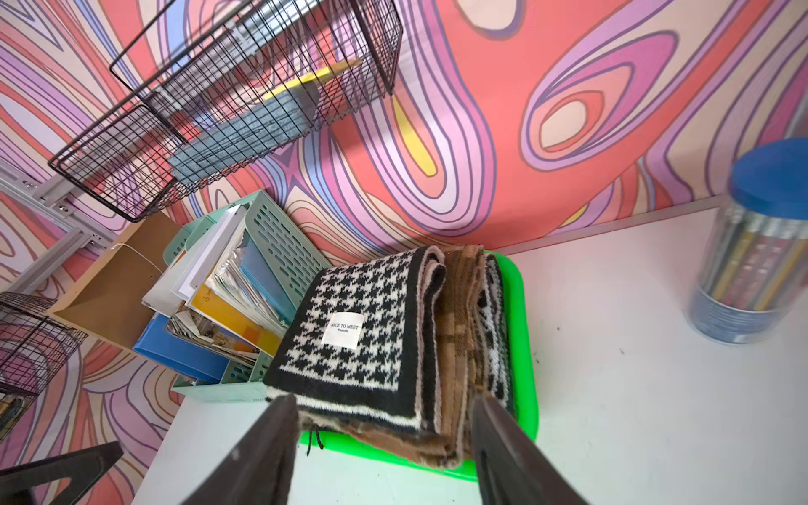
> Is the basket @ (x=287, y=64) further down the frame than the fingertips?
No
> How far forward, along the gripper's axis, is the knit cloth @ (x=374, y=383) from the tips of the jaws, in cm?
14.0 centimetres
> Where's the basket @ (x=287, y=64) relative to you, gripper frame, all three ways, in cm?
13.7 centimetres to the left / 12.7 centimetres up / 36.4 centimetres forward
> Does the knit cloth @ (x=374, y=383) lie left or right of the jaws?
Left
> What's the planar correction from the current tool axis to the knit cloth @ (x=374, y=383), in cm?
1.8 centimetres to the left / 15.2 centimetres down
